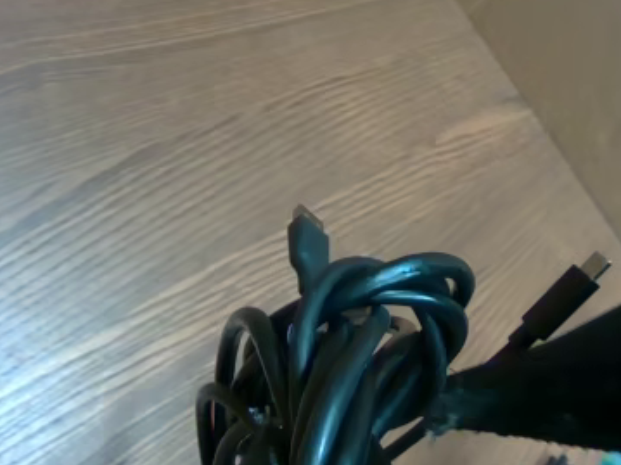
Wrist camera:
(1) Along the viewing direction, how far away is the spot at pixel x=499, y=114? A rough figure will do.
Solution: 0.82 m.
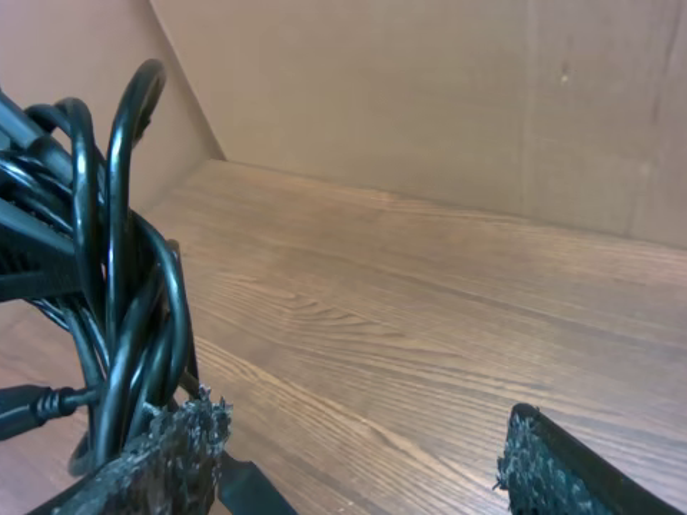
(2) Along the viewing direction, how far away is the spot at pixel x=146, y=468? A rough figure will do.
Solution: 0.07 m.
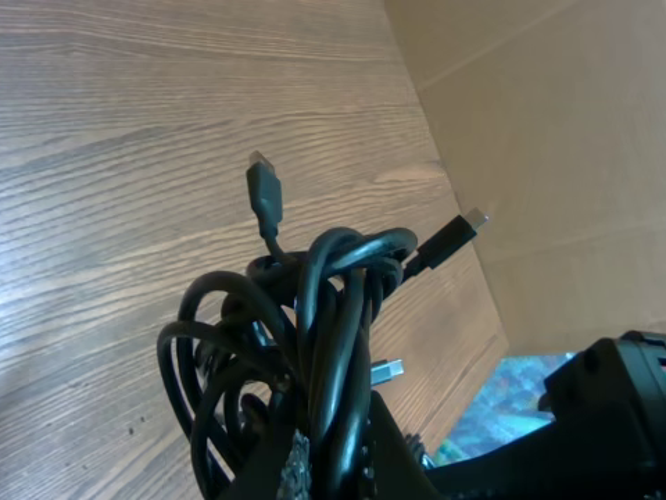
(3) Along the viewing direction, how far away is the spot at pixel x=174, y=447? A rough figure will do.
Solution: 0.42 m.
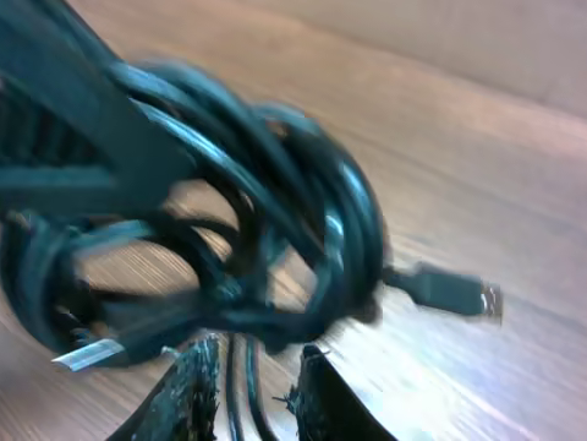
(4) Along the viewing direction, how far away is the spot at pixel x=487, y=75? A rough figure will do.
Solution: 0.55 m.
